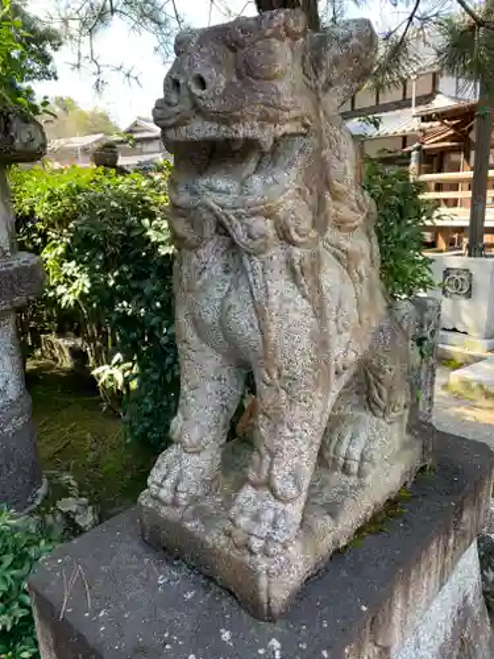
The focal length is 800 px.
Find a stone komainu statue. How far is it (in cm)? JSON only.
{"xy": [273, 305], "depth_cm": 113.4}
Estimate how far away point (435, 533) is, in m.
1.30
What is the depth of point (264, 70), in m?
1.07
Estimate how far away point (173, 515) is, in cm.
123.0
